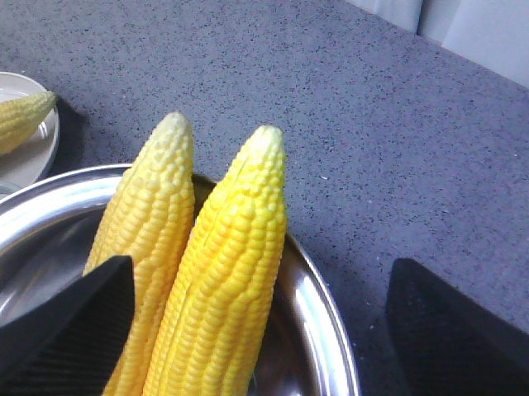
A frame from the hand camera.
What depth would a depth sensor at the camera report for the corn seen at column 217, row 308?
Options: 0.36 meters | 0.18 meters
0.18 meters

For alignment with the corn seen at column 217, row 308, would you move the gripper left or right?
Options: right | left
left

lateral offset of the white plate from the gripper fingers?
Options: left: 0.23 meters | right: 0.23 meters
left: 0.23 meters

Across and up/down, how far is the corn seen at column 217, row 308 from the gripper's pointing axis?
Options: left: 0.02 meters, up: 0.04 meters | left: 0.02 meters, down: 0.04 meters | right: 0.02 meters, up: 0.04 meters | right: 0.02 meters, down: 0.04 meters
left: 0.02 meters, down: 0.04 meters

